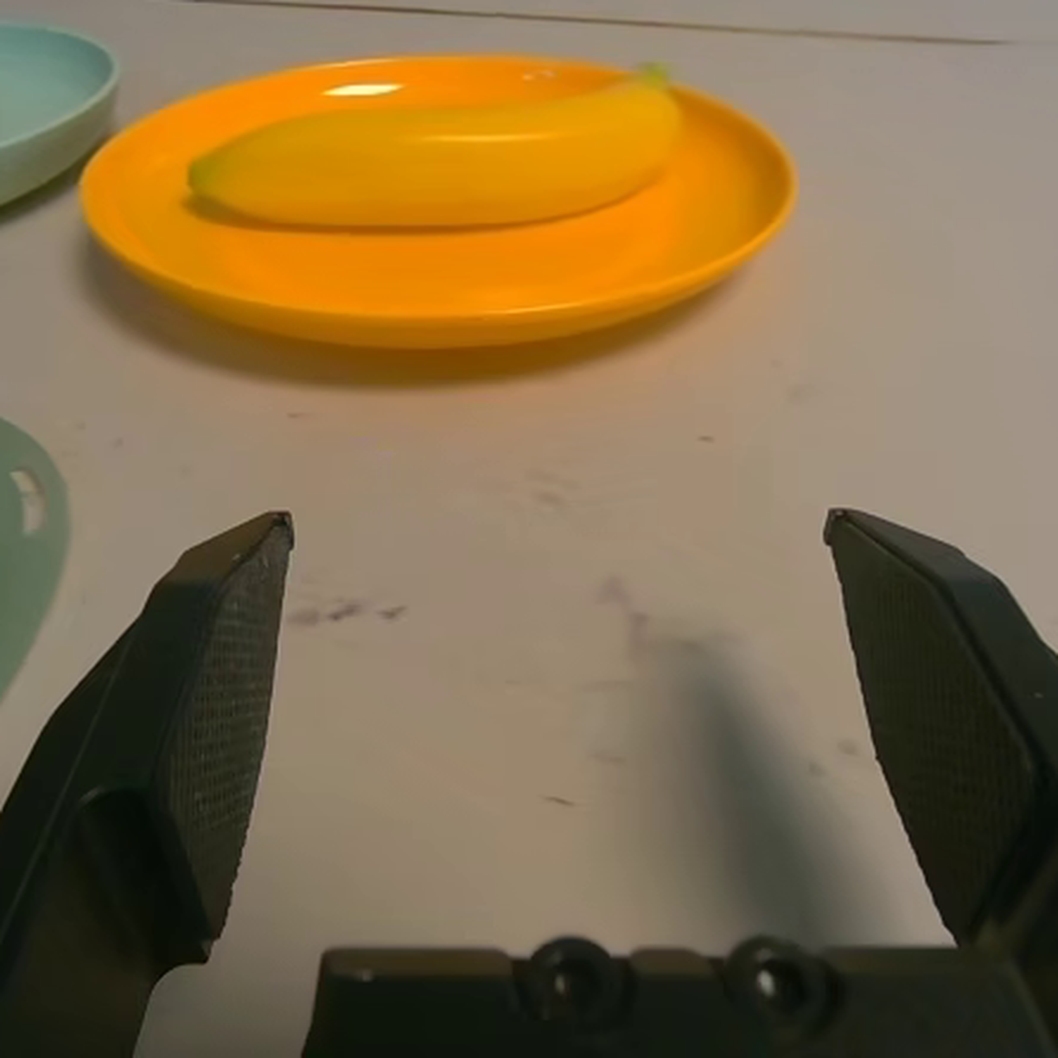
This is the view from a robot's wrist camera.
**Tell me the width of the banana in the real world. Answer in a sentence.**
For the banana, the width is 0.031 m.

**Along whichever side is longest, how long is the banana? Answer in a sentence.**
The physical length of the banana comes to roughly 0.138 m.

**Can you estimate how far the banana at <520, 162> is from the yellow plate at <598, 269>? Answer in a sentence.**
The yellow plate at <598, 269> and the banana at <520, 162> are 0.037 m apart.

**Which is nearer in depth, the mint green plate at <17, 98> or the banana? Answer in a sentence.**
Depth-wise, of the mint green plate at <17, 98> and the banana, the nearer is the banana.

